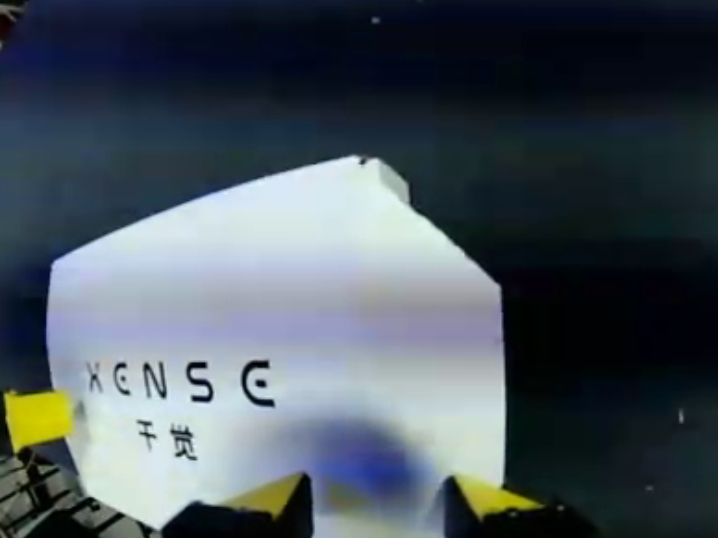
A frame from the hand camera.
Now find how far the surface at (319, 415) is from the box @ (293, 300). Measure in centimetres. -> Best guess: 3.6 cm.
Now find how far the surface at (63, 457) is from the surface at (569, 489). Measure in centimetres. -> Best guess: 42.9 cm.
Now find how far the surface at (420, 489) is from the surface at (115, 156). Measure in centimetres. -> Best guess: 25.0 cm.
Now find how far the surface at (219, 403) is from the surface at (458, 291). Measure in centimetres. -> Best guess: 8.9 cm.
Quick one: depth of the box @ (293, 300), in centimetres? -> About 11.5 cm.
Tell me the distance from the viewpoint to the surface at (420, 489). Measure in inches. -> Its depth is about 4.0 in.
